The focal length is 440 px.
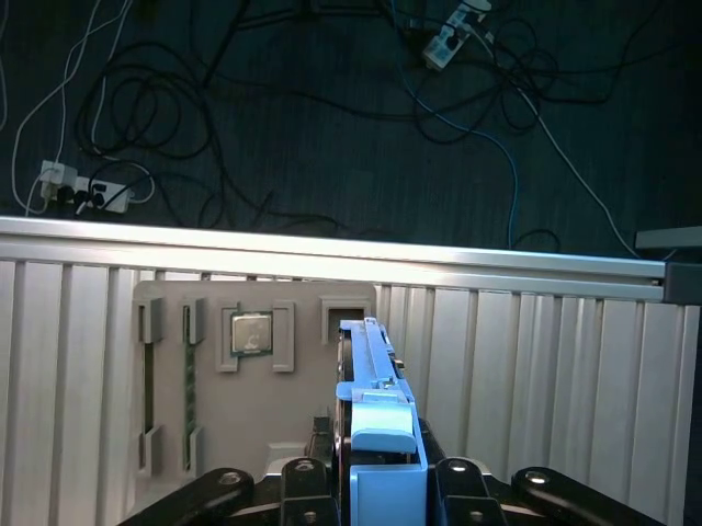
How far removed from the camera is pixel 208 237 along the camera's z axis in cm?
38.0

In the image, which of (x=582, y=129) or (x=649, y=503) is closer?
(x=649, y=503)

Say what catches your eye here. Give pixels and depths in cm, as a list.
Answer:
- disk [371, 362]: 16.5 cm
- grey tray [176, 438]: 37.1 cm

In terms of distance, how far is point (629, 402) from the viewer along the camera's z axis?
15.82 inches

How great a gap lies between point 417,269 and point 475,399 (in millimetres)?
130

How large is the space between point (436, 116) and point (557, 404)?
987 mm

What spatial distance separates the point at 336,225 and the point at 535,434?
87.8 centimetres

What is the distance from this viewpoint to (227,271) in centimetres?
38.1

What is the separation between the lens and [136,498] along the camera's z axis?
1.210ft

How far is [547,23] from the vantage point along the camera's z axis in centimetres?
121.3

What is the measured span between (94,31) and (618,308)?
4.612 ft

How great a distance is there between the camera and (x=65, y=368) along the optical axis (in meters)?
0.37

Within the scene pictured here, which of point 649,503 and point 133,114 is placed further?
point 133,114

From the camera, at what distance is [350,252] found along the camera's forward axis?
38.7 centimetres

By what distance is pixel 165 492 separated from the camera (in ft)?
1.16

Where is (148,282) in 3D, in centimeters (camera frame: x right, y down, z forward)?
(-17.4, 1.1, 37.2)

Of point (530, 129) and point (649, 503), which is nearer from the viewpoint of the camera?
point (649, 503)

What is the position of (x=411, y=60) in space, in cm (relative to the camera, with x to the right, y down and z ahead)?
(16.9, -58.2, 120.5)
